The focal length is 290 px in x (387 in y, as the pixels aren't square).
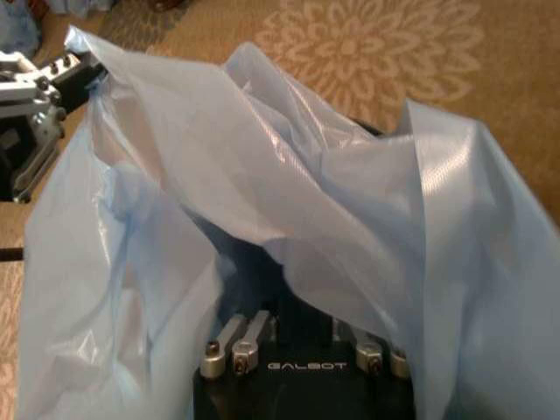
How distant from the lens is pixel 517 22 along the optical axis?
46.0 centimetres

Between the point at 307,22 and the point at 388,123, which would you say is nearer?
the point at 388,123

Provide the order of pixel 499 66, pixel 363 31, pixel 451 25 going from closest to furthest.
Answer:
pixel 499 66 < pixel 451 25 < pixel 363 31

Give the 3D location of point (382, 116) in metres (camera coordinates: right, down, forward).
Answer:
(0.173, -0.128, 0.489)

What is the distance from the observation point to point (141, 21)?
84.5cm

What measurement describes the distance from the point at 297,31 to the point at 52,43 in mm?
904

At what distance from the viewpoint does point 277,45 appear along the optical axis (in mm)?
626

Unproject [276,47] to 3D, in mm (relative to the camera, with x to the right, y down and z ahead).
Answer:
(-14, -278, 626)

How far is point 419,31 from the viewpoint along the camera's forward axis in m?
0.518

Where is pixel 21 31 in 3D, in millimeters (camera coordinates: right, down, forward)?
(-857, -452, 928)

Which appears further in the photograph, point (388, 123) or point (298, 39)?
point (298, 39)

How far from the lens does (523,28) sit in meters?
0.454

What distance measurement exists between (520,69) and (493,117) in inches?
2.98

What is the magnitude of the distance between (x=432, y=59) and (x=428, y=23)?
2.61 inches

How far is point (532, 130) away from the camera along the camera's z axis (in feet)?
1.329

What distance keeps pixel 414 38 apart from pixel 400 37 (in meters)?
0.025

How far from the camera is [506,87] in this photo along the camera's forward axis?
0.436 metres

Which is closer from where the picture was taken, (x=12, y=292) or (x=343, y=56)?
(x=343, y=56)

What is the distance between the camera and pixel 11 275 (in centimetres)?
66.2

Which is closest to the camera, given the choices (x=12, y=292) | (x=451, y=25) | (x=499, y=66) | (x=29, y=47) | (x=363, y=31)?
(x=499, y=66)

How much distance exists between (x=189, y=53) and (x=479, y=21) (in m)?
0.636

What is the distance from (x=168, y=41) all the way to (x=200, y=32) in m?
0.103

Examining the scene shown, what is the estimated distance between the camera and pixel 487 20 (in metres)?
0.479
